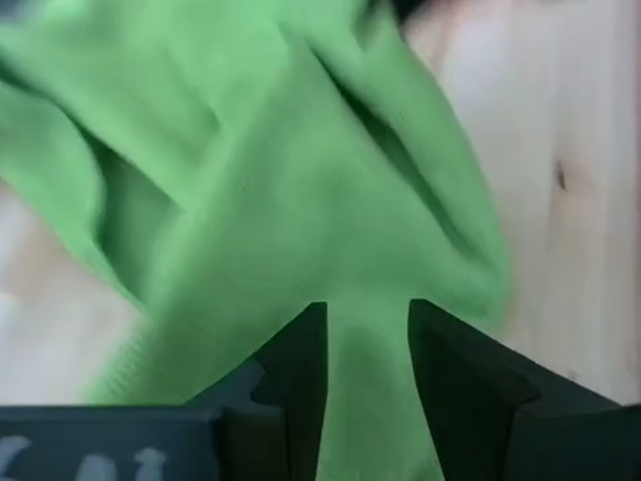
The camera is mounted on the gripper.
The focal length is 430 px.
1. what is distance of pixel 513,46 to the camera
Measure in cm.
Approximately 19cm
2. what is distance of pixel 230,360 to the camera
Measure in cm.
Approximately 13cm
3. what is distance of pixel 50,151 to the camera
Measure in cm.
Approximately 21cm
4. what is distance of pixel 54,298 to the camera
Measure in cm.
Approximately 18cm
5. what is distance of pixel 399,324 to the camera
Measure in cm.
Approximately 13cm
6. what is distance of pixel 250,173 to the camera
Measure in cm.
Approximately 13cm
